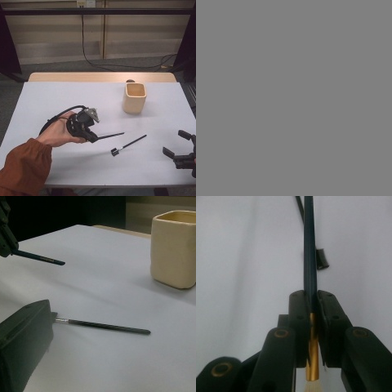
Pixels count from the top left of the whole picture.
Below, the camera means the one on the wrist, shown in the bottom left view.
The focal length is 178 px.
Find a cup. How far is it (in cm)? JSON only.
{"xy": [182, 247], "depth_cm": 25.6}
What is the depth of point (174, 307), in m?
0.27
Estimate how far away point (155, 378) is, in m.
0.18
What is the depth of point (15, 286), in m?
0.34
